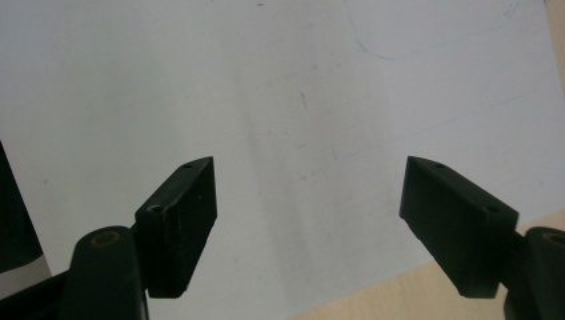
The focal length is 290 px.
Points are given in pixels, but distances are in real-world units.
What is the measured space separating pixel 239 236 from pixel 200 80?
5.38 inches

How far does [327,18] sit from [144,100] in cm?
17.1

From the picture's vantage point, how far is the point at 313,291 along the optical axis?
26.3cm

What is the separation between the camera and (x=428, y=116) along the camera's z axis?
0.897ft

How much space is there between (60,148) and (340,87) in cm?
23.7

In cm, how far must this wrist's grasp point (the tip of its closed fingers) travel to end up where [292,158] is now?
14.3

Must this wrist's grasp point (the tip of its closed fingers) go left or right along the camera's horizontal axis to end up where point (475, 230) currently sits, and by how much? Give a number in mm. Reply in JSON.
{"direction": "right", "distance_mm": 38}

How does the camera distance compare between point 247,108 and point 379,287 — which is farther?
point 379,287

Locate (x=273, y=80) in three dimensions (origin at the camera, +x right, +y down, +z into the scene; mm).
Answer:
(-7, -68, 250)

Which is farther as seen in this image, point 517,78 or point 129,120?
point 517,78

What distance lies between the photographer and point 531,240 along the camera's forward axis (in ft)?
0.207

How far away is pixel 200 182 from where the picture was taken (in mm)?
88

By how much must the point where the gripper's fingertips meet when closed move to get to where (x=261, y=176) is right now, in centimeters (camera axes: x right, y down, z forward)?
(-2.6, 0.8, 14.0)

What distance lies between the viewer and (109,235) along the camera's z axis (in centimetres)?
6.7

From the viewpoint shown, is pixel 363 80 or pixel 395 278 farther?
pixel 395 278

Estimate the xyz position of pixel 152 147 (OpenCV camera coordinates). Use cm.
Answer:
(-10.7, -1.0, 23.8)

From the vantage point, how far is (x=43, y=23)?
8.78 inches

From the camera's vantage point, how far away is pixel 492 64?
28.1cm

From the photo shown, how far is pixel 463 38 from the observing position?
10.84 inches

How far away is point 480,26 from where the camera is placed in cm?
27.8

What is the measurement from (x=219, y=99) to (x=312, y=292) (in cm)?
19.1

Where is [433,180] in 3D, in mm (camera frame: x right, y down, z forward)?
(45, 6, 86)

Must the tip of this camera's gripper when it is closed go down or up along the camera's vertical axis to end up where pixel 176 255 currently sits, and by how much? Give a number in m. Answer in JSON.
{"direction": "down", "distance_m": 0.017}

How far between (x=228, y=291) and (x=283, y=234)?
2.70 inches

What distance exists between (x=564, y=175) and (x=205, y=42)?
378mm
